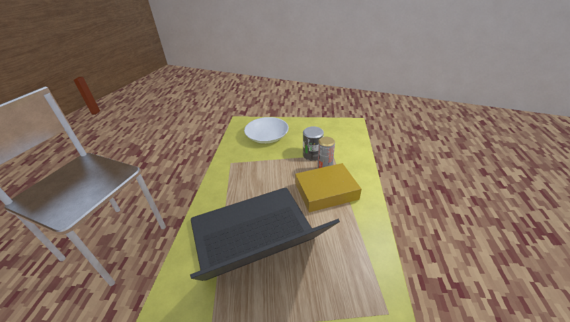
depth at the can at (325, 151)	0.904 meters
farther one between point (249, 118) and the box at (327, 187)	point (249, 118)
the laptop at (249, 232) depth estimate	0.782 meters
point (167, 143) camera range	2.421 meters
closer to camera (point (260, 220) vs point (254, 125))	point (260, 220)
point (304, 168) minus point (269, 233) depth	0.235 meters
